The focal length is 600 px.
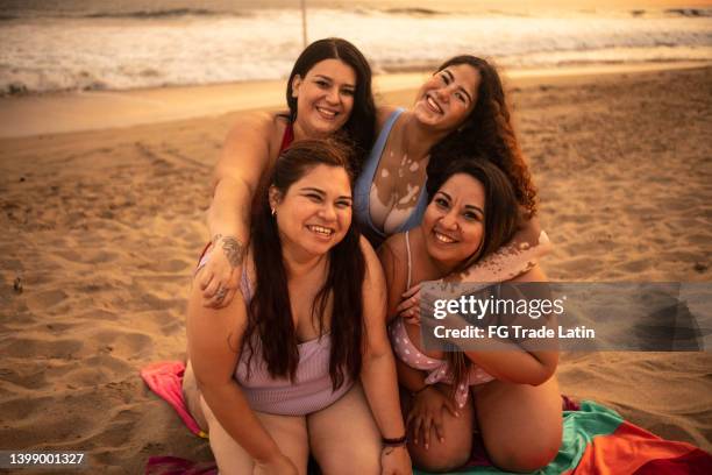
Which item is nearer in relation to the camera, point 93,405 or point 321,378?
point 321,378

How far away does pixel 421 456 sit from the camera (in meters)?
2.77

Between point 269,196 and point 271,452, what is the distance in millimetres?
1025

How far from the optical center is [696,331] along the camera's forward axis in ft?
12.5

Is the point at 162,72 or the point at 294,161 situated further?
the point at 162,72

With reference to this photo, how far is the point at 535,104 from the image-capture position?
430 inches

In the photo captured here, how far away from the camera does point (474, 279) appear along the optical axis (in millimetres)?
2680

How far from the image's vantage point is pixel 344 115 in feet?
9.84

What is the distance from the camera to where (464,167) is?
2643mm

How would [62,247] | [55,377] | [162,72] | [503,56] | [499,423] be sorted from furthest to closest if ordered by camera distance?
[503,56] > [162,72] > [62,247] > [55,377] > [499,423]

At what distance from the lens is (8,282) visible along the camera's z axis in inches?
176

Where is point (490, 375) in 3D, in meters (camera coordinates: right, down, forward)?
(0.63, 0.65, 2.82)

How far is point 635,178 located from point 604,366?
3.95 metres

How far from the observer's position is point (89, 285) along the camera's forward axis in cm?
450

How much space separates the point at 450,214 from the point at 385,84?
37.3 feet

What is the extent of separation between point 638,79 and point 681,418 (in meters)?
11.2

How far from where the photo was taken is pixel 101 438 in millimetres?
2975

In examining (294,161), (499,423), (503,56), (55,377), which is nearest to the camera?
(294,161)

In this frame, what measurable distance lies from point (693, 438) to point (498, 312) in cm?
124

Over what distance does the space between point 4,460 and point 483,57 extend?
3.02 meters

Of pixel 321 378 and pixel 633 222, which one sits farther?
pixel 633 222

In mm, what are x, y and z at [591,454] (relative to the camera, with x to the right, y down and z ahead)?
(1130, 1041, 2867)

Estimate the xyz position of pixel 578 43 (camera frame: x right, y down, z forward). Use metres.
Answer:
(7.67, -6.67, 20.58)
